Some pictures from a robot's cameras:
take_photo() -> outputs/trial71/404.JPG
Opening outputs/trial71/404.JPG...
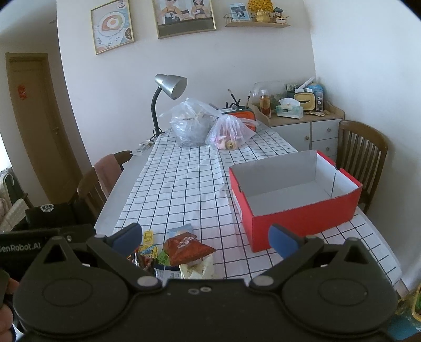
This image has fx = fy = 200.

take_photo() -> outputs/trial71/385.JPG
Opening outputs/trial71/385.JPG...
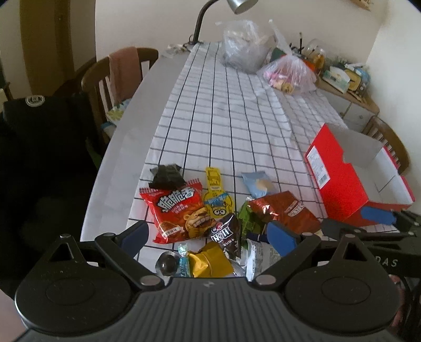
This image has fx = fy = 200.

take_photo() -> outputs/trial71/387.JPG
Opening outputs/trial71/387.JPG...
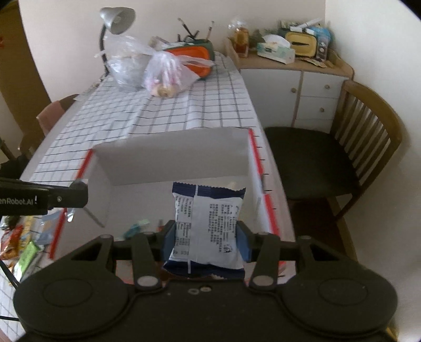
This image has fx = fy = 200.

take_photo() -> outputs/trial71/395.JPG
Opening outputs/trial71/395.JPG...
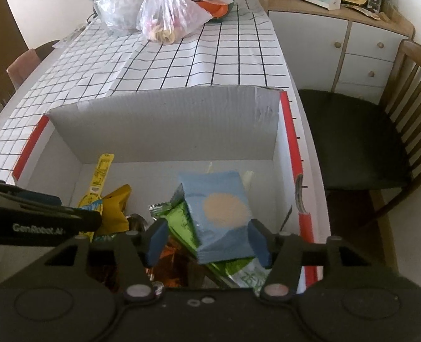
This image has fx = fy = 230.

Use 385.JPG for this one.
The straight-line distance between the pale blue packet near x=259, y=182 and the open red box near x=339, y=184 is 16.6 centimeters.
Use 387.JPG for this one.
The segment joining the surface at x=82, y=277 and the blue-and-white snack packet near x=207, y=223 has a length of 9.7 centimeters.
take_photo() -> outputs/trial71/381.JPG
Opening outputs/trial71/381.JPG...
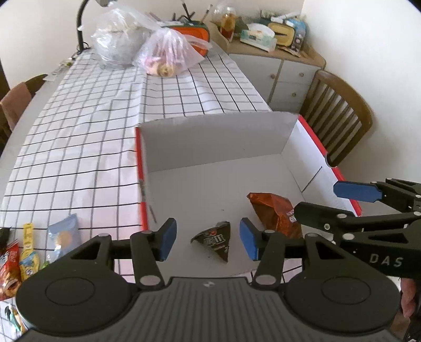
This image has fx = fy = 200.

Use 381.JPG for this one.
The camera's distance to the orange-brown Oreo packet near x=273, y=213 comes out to 25.5 centimeters.
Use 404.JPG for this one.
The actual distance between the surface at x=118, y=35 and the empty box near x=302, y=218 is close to 139.5 centimeters.
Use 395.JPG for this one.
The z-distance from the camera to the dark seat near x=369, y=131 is 68.6 centimeters.
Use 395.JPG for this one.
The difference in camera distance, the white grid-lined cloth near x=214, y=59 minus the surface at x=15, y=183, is 25.0 centimeters.
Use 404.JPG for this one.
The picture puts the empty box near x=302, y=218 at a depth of 34.9 centimeters.
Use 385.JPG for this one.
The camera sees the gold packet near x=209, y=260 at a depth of 24.2 centimeters.
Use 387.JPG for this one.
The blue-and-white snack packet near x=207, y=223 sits 13.8 centimeters from the camera.
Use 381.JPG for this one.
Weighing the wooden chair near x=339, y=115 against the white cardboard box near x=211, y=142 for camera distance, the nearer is the white cardboard box.
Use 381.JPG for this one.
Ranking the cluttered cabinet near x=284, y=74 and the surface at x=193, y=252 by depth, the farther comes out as the cluttered cabinet near x=284, y=74.
